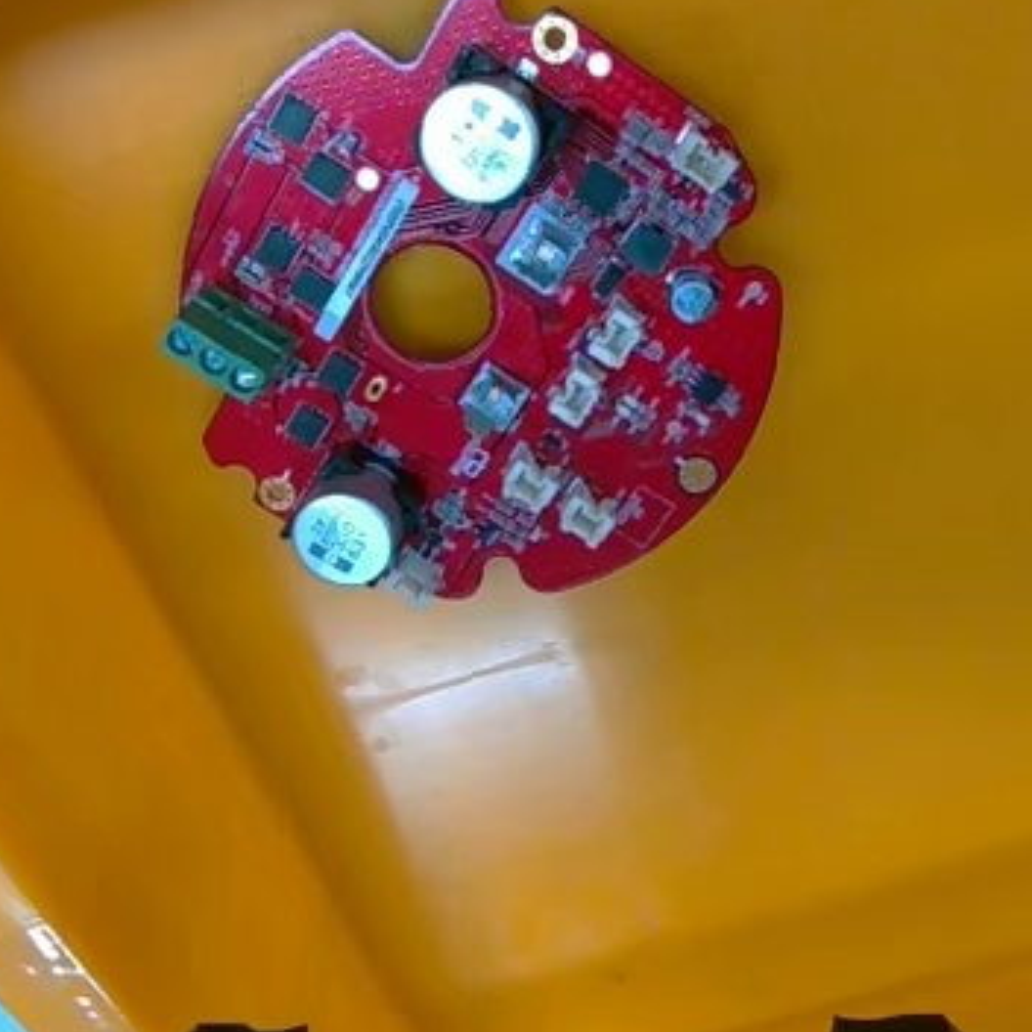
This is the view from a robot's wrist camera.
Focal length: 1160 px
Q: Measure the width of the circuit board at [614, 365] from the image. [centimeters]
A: 9 centimeters
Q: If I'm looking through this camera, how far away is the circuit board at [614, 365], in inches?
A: 7 inches
